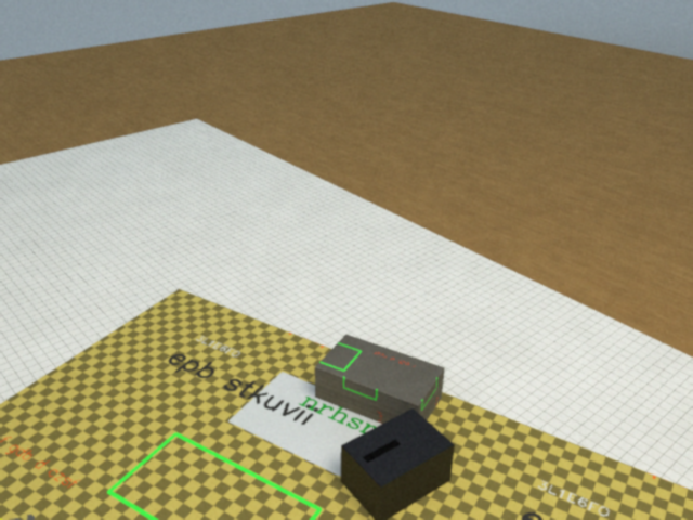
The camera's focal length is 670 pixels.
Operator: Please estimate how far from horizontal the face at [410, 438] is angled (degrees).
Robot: about 0 degrees
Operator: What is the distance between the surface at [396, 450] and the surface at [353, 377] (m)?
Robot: about 0.090 m
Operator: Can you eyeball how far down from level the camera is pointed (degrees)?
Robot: about 30 degrees
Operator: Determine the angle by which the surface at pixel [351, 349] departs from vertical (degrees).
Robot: about 90 degrees
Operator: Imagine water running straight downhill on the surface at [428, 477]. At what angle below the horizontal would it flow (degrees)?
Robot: about 90 degrees
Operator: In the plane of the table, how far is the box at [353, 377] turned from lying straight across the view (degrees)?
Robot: about 29 degrees
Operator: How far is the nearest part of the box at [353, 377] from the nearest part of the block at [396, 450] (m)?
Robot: about 0.008 m
